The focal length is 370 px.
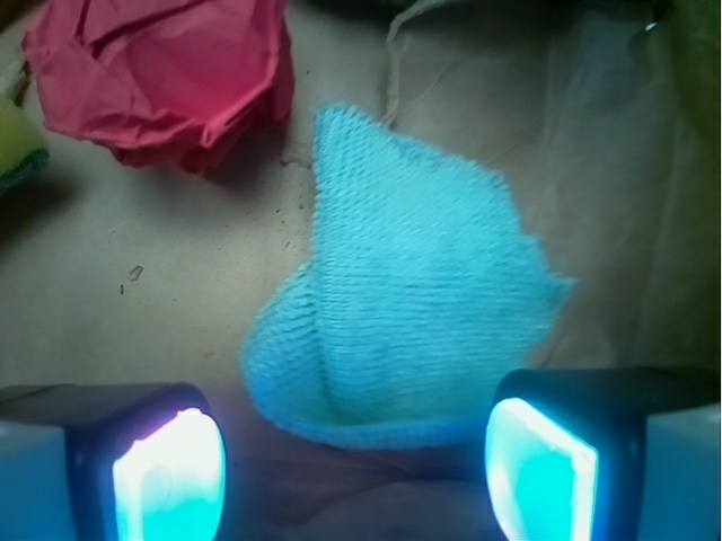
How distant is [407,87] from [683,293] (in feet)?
0.288

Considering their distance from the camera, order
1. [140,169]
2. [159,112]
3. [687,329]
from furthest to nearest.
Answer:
[140,169] > [687,329] > [159,112]

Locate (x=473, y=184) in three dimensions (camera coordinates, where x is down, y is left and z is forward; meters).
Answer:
(-0.020, -0.029, 0.083)

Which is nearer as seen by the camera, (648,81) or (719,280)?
(719,280)

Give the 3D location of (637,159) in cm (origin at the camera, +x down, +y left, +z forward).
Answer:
(-3.2, -8.2, 9.6)

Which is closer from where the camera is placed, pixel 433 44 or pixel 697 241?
pixel 697 241

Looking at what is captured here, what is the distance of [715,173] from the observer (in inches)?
3.03

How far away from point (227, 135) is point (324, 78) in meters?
0.054

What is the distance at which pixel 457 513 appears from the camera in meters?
0.096

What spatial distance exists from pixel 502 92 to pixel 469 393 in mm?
88

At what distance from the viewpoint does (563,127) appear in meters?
0.108

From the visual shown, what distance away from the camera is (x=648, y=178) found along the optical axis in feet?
0.309

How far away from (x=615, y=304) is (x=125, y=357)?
0.133m

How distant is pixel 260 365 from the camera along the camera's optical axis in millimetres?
73

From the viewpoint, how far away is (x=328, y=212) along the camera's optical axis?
77mm

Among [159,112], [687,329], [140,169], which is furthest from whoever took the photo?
[140,169]

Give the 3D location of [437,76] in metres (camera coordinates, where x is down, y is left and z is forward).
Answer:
(-0.057, -0.027, 0.105)

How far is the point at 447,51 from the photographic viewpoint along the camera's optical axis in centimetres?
10.4

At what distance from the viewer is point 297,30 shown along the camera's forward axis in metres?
0.108

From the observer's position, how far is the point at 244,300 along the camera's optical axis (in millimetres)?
103

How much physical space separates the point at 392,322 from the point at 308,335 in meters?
0.018

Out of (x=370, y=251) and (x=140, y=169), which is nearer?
(x=370, y=251)

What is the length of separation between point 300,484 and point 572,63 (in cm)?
14.6
